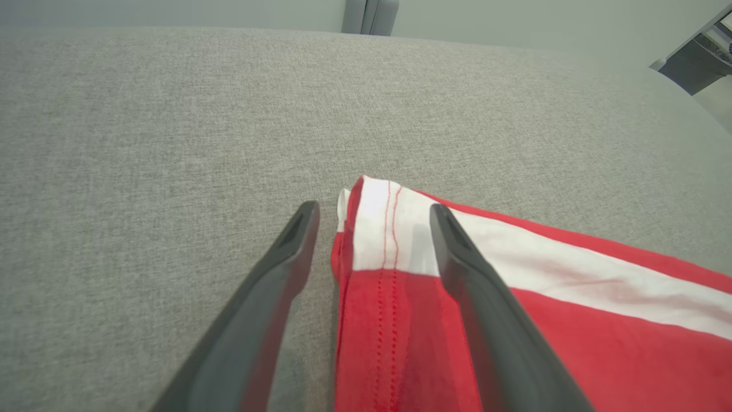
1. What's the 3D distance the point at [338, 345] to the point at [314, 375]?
1.4 cm
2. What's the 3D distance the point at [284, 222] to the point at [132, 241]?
6.2 cm
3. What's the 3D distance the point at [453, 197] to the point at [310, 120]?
9.6 cm
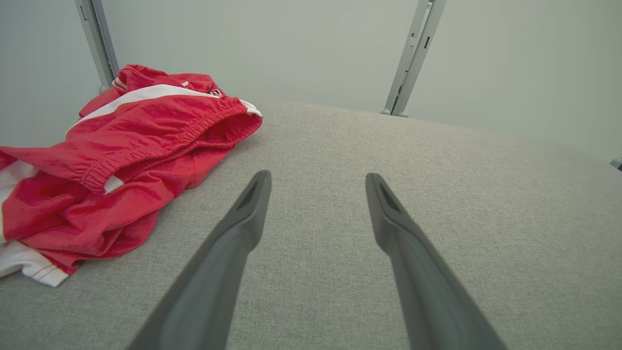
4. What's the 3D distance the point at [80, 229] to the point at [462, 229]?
37.9 cm
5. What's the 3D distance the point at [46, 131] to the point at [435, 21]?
110.0 cm
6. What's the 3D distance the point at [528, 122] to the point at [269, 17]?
102.9 cm
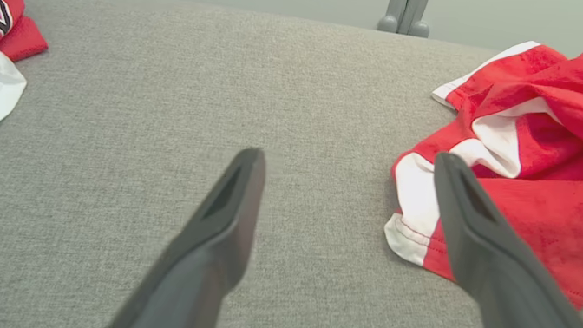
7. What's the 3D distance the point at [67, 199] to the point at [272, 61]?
19.5 cm
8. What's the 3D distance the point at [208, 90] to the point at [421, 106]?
17.2 cm
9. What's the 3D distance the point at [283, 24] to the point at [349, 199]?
24.7 cm
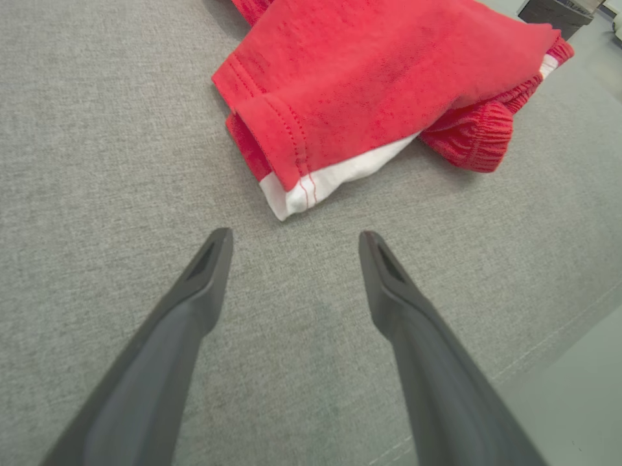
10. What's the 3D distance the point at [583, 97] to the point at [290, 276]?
42.7 cm
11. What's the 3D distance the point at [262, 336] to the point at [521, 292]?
15.8 cm
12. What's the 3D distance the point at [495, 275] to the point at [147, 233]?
18.3 cm
